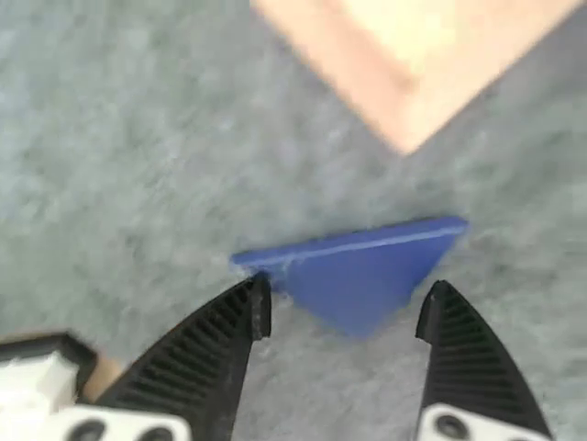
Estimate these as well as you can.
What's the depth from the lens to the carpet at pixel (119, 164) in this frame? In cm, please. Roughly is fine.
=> The camera is 11 cm from the carpet at pixel (119, 164).
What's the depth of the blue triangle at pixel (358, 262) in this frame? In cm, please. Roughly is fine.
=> The camera is 12 cm from the blue triangle at pixel (358, 262).
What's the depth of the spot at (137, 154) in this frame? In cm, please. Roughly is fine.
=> The camera is 11 cm from the spot at (137, 154).
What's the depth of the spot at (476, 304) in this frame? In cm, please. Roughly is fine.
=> The camera is 13 cm from the spot at (476, 304).
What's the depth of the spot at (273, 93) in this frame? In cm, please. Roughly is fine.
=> The camera is 11 cm from the spot at (273, 93).
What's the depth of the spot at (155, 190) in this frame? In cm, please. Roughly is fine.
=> The camera is 12 cm from the spot at (155, 190).
